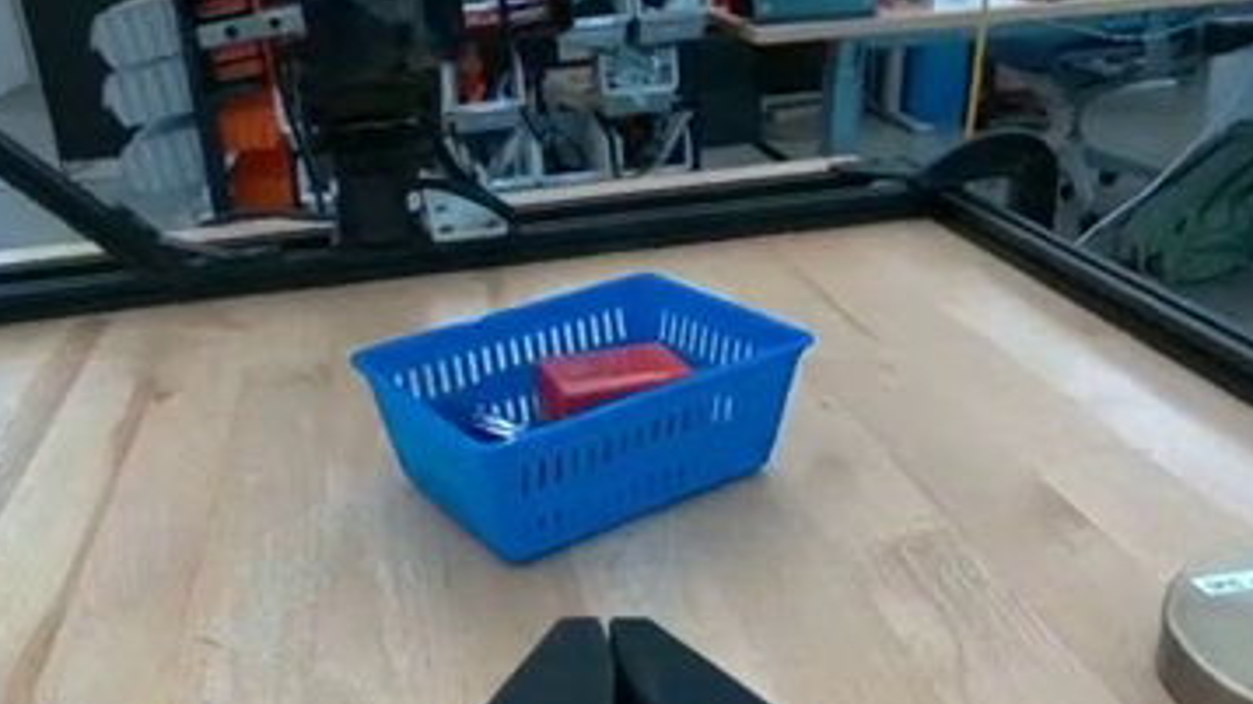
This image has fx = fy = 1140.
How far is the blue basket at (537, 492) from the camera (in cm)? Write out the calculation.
Actual span ~ 15.5 cm
Opposite edges: (404, 465), (795, 358)
Span in the image = sqrt((795 - 404)**2 + (465 - 358)**2) = 405 px
Distance = focal length * actual span / span in the image = 1140 * 15.5 / 405 = 43.6 cm
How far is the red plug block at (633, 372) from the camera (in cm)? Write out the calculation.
Actual span ~ 5.7 cm
Opposite edges: (542, 391), (683, 363)
Span in the image = sqrt((683 - 542)**2 + (391 - 363)**2) = 144 px
Distance = focal length * actual span / span in the image = 1140 * 5.7 / 144 = 45.1 cm
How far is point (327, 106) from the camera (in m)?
0.68
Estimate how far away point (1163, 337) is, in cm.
52.8
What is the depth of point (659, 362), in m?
0.46
